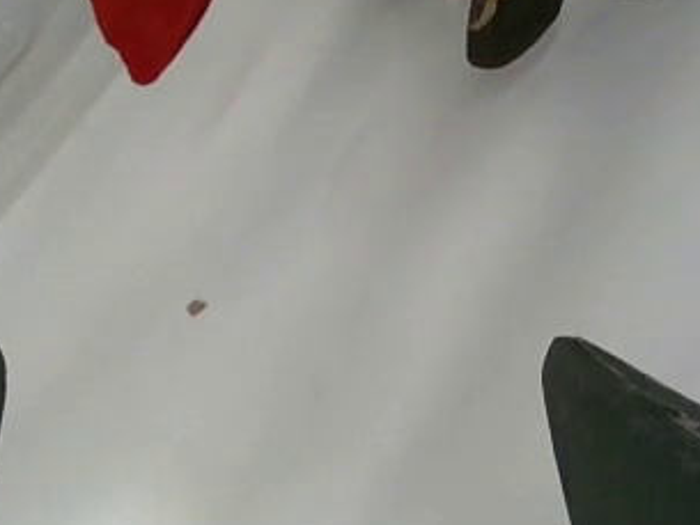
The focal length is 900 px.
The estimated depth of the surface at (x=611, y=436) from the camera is 12.2 centimetres.
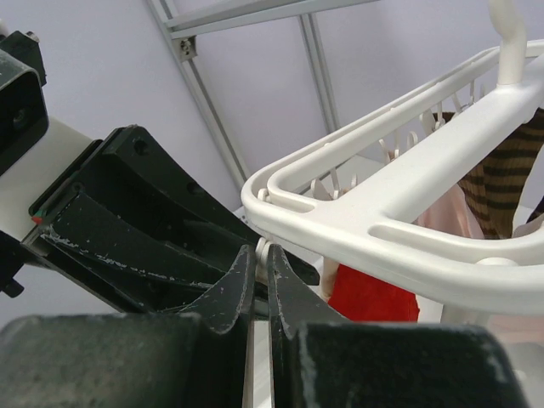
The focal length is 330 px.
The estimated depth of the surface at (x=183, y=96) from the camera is 68.0 centimetres.
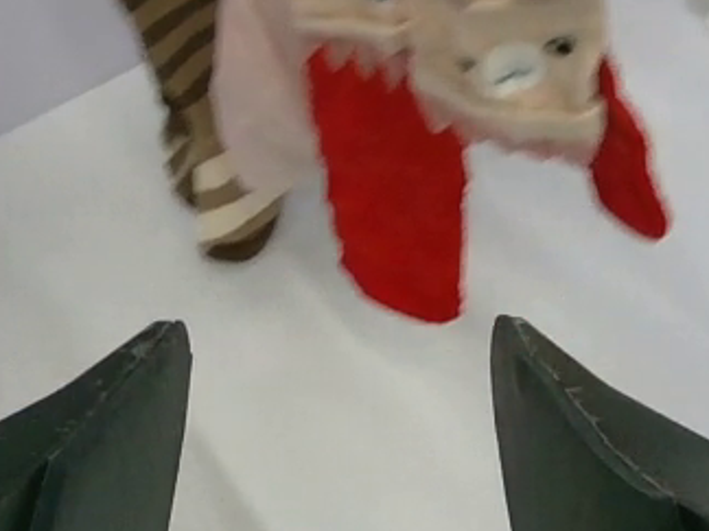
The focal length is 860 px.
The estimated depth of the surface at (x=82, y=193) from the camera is 69.0 centimetres.
